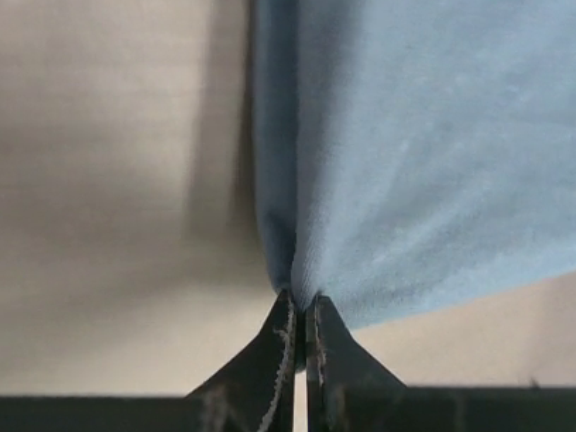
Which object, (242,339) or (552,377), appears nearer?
(242,339)

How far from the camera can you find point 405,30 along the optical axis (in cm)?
15.9

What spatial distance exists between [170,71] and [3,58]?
0.113 ft

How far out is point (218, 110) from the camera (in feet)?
0.464

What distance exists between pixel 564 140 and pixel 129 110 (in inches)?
6.32

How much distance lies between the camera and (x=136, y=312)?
0.147 m

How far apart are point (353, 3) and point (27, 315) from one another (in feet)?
0.365

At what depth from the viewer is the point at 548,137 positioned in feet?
0.660

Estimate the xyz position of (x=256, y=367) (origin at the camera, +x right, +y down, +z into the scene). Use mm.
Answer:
(-5, 25, 92)

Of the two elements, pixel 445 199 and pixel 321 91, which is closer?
pixel 321 91

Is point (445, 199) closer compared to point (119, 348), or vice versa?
point (119, 348)

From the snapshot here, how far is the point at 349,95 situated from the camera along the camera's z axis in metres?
0.149

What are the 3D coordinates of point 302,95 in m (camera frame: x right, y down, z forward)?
(0.004, -0.031, 0.145)

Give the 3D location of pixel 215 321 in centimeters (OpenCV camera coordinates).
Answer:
(-2.1, 3.1, 16.3)

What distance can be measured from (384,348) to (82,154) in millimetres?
140

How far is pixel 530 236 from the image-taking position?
0.647 feet

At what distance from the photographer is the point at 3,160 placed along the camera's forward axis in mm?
117

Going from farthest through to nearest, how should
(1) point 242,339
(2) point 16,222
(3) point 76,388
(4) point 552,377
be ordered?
1. (4) point 552,377
2. (1) point 242,339
3. (3) point 76,388
4. (2) point 16,222

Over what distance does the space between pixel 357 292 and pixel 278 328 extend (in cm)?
5.4

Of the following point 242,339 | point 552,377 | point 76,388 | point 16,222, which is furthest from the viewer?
point 552,377

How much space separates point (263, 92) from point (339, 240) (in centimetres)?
4.6

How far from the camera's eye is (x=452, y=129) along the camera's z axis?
17.7cm

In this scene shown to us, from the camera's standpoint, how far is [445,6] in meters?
0.165
